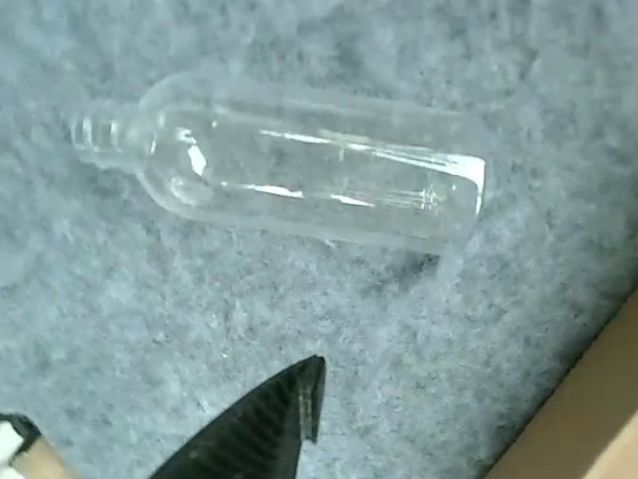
**Question:** Do you know how wide the bottle is (millimetres)?
**Answer:** 46 mm

**Question:** So how long's the bottle (millimetres)?
**Answer:** 137 mm

**Question:** Distance of the bottle from the lens (millimetres)?
**Answer:** 174 mm

**Question:** Give the depth of the cardboard box relative to the camera. (Unit: millimetres)
**Answer:** 168 mm

